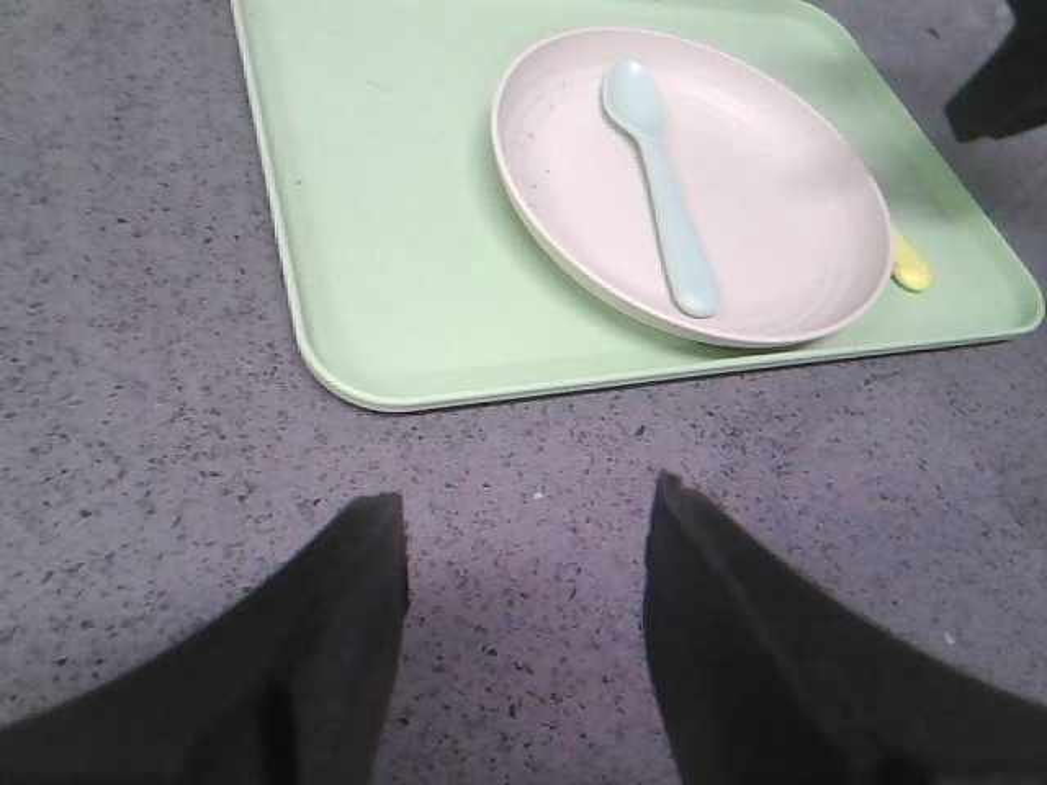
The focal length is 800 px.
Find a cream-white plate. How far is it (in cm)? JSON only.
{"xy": [787, 205], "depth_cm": 41.3}
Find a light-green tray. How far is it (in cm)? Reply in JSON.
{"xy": [427, 298], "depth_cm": 32.5}
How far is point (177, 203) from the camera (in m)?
0.319
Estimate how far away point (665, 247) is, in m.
0.362
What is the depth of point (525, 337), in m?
0.326
